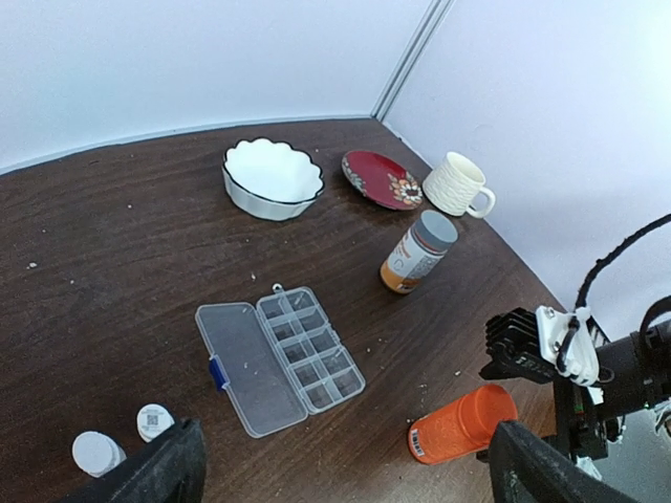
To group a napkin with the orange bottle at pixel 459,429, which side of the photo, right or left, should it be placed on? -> Right
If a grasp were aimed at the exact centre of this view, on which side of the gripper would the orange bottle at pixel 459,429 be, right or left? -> Right
